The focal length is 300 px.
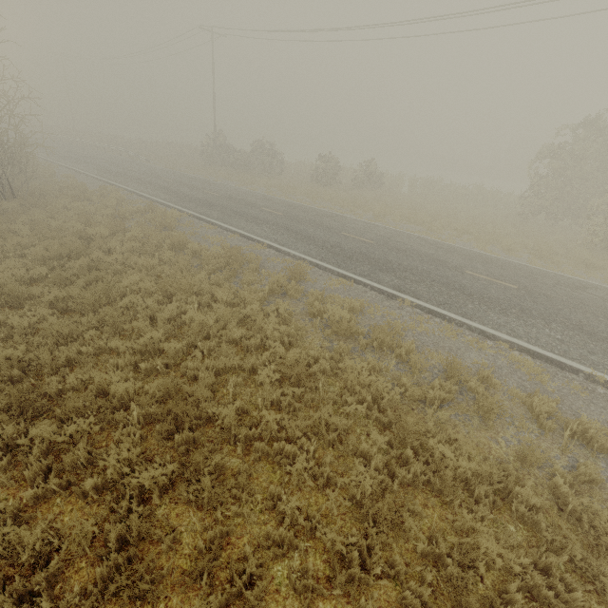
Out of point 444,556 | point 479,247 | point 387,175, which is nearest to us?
point 444,556

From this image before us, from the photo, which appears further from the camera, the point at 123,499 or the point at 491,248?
the point at 491,248

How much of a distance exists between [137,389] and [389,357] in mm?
5080

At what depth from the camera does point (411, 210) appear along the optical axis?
20.2 meters

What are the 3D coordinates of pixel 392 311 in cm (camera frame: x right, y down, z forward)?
(261, 21, 893)

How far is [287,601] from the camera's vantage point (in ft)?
11.6

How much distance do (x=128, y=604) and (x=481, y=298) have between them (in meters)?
10.6

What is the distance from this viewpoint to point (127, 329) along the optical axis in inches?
306

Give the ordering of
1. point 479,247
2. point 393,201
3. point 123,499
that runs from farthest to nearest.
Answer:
point 393,201, point 479,247, point 123,499

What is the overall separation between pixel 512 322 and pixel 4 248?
1654 cm

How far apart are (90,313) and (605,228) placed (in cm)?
2127

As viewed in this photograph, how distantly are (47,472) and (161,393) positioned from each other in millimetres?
1842

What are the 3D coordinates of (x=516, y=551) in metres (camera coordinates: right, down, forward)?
(2.68, 3.12, 3.83)

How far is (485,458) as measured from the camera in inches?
209

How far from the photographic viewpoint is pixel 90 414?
16.6 ft

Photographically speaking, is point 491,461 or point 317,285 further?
point 317,285

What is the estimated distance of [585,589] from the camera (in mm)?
3721

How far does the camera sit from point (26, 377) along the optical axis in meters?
5.96

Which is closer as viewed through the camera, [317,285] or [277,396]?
[277,396]

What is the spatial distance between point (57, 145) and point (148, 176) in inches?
993

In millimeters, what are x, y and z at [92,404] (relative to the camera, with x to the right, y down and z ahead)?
(-3735, 1771, 5371)

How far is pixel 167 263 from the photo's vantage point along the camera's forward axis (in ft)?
35.8
